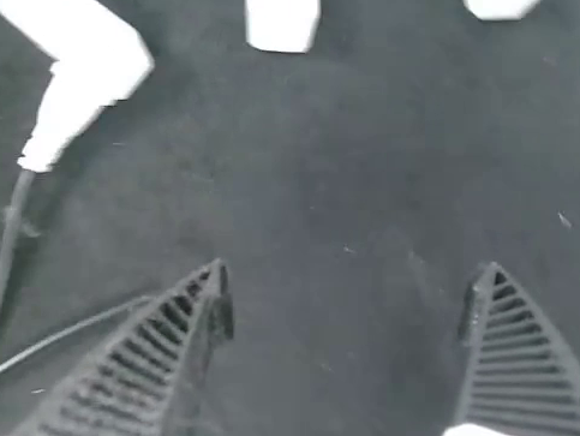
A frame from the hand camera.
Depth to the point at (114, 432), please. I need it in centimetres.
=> 8.4
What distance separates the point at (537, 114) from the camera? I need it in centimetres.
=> 22.4
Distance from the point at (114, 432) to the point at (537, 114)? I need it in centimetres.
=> 20.2
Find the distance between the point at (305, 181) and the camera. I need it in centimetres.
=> 21.2
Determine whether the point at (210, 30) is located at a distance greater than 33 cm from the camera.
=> nope
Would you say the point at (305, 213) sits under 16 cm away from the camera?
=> nope
